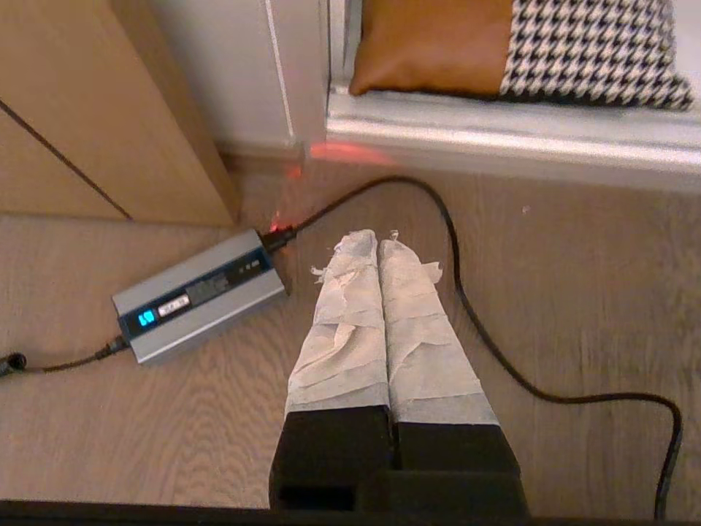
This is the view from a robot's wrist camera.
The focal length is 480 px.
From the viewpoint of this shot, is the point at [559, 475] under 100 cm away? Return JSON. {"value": true}
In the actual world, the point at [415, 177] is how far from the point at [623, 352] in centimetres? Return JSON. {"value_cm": 38.5}
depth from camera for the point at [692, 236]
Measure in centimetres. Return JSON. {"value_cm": 72.5}
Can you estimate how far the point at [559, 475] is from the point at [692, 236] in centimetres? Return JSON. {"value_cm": 40.7}
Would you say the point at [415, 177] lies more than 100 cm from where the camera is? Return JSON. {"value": false}
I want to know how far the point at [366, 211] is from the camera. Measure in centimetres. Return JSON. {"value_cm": 71.7}
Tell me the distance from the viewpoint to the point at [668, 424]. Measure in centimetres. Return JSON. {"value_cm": 64.6}
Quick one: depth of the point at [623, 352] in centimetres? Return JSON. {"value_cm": 67.3}
